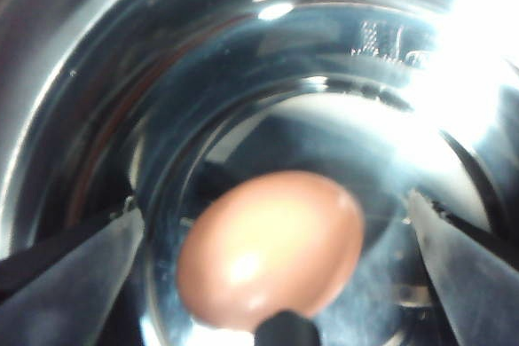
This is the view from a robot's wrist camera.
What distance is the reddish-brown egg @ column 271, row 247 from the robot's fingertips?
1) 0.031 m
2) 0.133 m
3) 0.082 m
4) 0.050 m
1) 0.031 m
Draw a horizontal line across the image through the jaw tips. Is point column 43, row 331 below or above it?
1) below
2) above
1) below
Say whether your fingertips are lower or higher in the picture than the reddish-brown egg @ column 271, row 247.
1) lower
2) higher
2) higher
